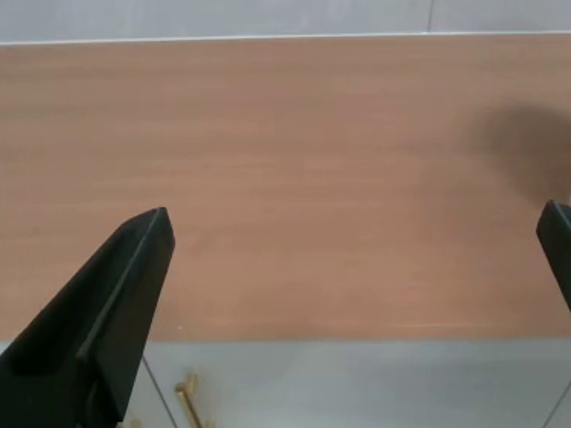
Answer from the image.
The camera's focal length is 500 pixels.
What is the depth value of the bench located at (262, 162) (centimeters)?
54.9 cm.
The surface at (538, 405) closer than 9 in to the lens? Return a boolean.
False
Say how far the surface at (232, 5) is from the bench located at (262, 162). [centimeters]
37.8 cm.
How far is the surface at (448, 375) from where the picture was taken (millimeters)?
407 mm.
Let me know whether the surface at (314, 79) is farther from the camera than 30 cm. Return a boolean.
True
